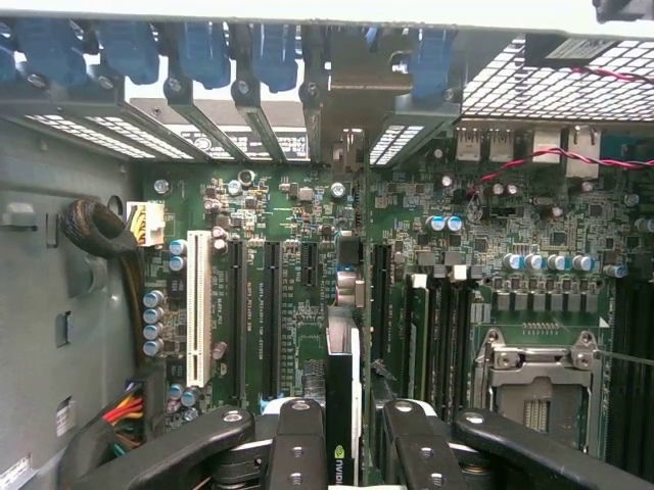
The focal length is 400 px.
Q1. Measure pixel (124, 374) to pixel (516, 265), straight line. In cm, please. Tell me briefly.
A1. The distance is about 22.8 cm.

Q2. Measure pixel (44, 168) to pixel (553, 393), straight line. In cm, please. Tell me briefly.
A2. The distance is about 28.2 cm.

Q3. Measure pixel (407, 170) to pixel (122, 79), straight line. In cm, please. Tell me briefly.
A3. The distance is about 15.4 cm.

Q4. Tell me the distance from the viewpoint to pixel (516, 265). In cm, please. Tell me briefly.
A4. It's about 22.7 cm away.

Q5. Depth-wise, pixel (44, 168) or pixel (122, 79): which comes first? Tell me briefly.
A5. Pixel (122, 79) is closest.

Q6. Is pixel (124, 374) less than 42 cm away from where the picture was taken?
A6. Yep.

